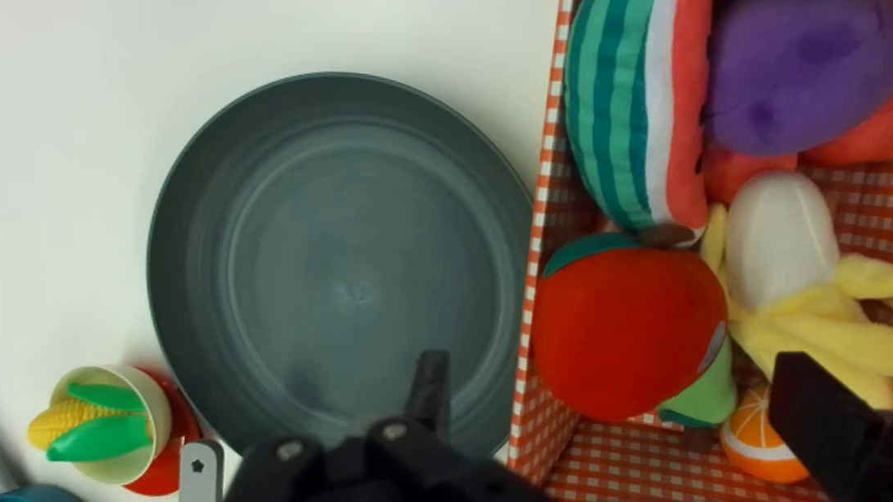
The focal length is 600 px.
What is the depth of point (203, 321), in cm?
38.7
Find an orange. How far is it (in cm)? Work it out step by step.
Location: (759, 443)
Edge pixels: (738, 404), (776, 483)
Size in pixels = √((776 − 738)² + (483 − 404)²) = 88 px
True size ≈ 4.2 cm
Distance from the camera = focal length × true size ÷ size in pixels = 600 × 4.2 ÷ 88 = 28.6 cm
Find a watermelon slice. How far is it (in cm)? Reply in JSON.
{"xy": [632, 115], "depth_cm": 21.6}
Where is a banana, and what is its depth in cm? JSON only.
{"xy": [832, 325], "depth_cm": 24.2}
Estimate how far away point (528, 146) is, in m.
0.341
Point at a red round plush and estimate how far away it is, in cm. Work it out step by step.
Location: (628, 333)
Edge pixels: (539, 375), (715, 276)
Size in pixels = √((715 − 539)² + (375 − 276)²) = 202 px
True size ≈ 8.1 cm
Distance from the camera = focal length × true size ÷ size in pixels = 600 × 8.1 ÷ 202 = 24.1 cm
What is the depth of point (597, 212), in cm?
30.9
